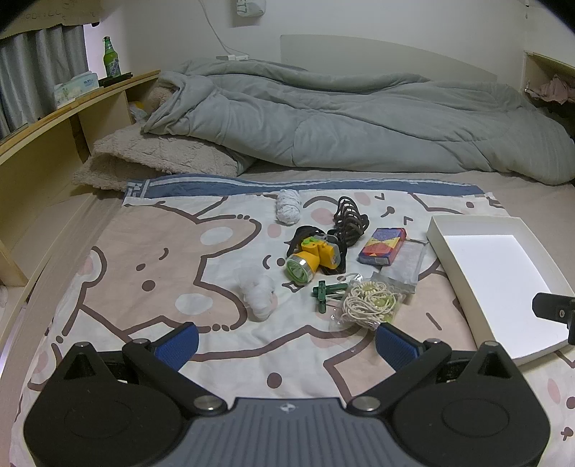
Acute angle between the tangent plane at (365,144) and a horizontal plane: 44 degrees
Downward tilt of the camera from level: 39 degrees
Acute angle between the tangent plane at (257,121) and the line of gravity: 53 degrees
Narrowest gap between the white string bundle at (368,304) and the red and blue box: 6.1 cm
